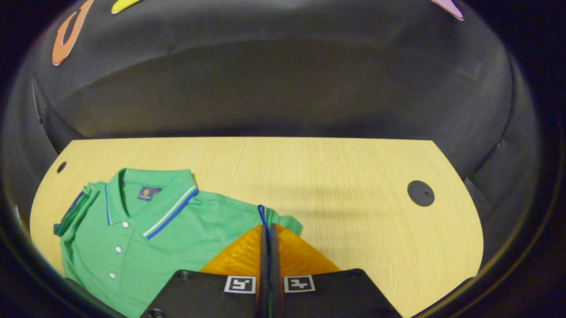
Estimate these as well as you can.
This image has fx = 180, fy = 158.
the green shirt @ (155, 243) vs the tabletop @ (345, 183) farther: the tabletop
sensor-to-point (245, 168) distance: 25.4 centimetres
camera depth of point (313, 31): 18.0 centimetres
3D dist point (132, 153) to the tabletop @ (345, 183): 38.9 centimetres
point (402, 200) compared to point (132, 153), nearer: point (402, 200)
